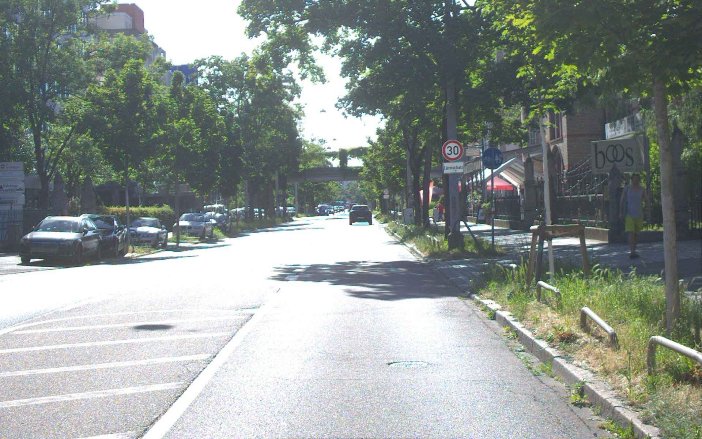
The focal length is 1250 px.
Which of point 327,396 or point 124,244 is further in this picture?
point 124,244

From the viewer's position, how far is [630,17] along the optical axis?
32.9 ft

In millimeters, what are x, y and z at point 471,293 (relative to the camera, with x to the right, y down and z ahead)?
(1916, 1222, 19579)

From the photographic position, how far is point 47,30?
6467 centimetres

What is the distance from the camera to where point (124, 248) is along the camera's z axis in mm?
44104

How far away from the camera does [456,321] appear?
15097 millimetres

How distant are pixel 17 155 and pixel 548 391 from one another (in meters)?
54.4

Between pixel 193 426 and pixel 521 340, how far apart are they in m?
5.78

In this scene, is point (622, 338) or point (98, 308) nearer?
point (622, 338)

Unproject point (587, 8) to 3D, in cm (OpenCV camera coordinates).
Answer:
(193, -165, 1010)

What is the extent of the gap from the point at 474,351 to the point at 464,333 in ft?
4.71

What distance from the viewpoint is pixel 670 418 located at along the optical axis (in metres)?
7.65

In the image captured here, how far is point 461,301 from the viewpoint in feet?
59.4

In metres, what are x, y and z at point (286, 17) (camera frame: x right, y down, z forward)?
(-1.76, -5.59, 35.58)

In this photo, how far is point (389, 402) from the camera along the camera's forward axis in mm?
9234

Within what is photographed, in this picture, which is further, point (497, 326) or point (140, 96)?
point (140, 96)

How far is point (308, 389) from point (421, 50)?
24.4m

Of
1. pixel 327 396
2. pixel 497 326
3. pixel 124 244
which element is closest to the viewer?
pixel 327 396

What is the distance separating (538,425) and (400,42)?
25705mm

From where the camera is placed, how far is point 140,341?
1301 cm

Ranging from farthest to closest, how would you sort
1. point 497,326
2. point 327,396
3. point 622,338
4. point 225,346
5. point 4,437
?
point 497,326 → point 225,346 → point 622,338 → point 327,396 → point 4,437

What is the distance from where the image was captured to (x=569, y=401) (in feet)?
30.4

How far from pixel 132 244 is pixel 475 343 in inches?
1374
